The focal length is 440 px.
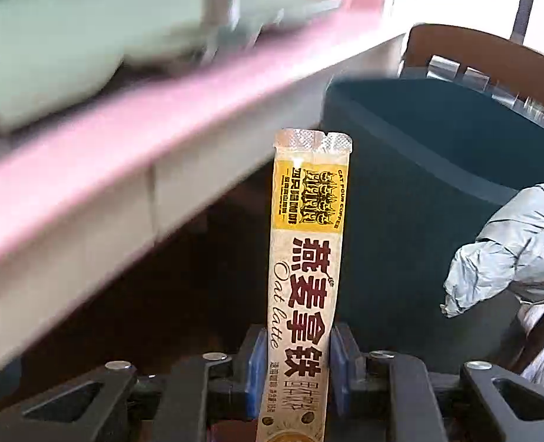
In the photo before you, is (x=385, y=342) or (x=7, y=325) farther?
(x=385, y=342)

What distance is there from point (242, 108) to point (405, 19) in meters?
0.48

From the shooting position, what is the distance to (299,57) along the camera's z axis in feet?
1.43

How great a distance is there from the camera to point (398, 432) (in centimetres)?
6.5

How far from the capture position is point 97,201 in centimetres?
26.8

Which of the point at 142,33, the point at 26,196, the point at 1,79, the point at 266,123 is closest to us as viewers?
the point at 26,196

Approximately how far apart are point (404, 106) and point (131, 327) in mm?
870

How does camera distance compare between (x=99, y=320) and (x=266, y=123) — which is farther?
(x=99, y=320)

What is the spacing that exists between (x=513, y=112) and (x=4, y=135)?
1.568ft

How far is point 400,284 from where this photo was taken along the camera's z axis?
330mm

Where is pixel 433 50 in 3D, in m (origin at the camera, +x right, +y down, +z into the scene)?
(0.249, -0.269, 0.620)

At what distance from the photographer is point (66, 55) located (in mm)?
314

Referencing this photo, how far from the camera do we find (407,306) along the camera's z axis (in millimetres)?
335

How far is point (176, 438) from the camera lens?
0.07 m

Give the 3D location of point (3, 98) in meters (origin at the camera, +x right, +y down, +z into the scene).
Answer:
(-0.185, -0.084, 0.254)

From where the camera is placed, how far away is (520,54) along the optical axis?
1.722ft

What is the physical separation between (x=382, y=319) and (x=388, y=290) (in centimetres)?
3.4

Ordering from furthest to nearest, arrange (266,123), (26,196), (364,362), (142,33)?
(266,123), (142,33), (26,196), (364,362)

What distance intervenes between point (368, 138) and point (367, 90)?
12.4cm

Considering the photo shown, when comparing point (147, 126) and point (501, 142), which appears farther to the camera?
point (501, 142)

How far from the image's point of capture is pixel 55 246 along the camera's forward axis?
250 mm

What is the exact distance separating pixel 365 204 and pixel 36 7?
452mm

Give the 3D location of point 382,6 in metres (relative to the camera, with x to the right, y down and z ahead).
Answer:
(0.189, -0.375, 0.687)
